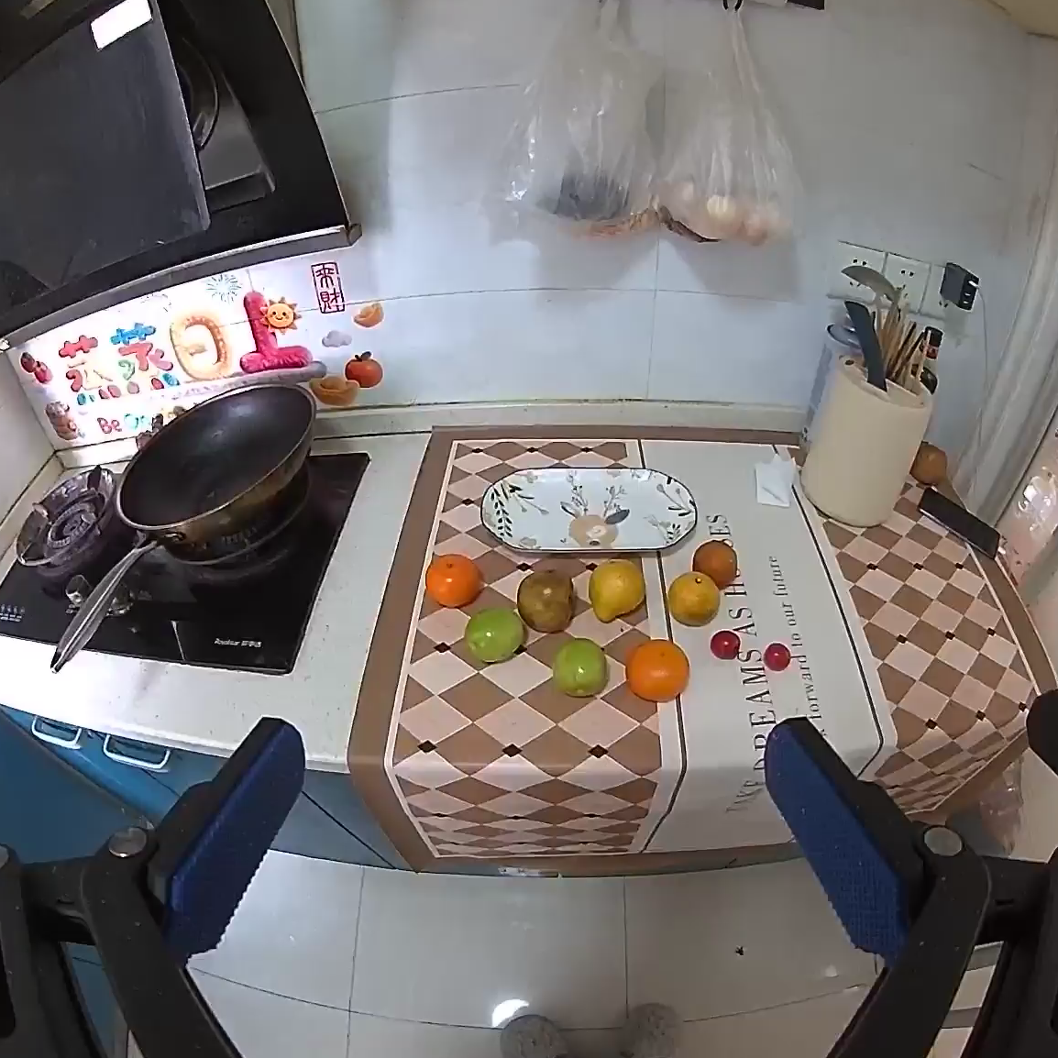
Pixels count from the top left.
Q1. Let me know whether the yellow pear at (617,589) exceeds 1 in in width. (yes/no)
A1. Yes.

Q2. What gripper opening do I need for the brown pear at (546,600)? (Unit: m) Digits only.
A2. 0.061

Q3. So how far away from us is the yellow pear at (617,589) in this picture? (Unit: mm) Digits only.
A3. 594

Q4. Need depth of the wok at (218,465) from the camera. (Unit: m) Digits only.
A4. 0.746

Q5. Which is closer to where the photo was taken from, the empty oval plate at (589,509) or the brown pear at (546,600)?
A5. brown pear

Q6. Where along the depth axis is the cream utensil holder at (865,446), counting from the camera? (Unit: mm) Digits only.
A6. 629

